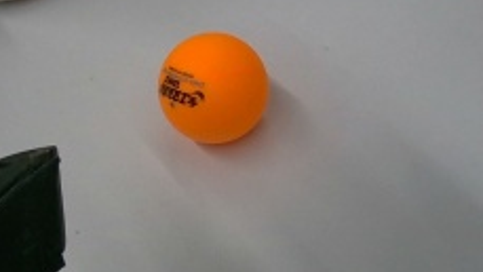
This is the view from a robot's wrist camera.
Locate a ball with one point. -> (214, 87)
